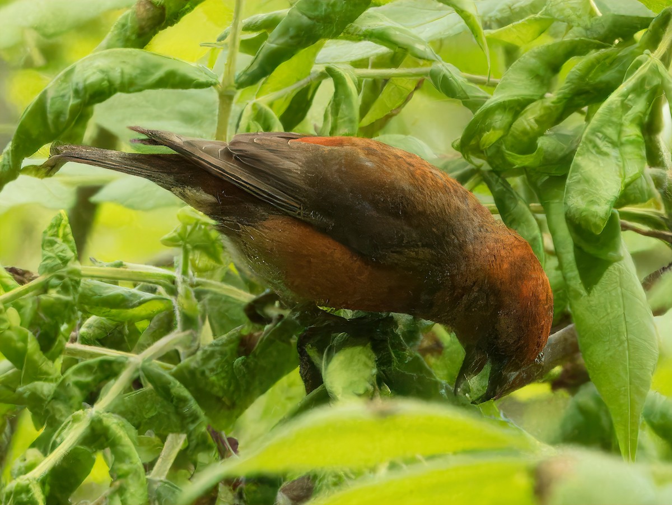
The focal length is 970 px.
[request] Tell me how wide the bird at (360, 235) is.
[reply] Something like 52 mm.
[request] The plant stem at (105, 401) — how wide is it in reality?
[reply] Around 3 mm across.
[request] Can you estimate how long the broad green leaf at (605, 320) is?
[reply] Around 75 mm, longest side.
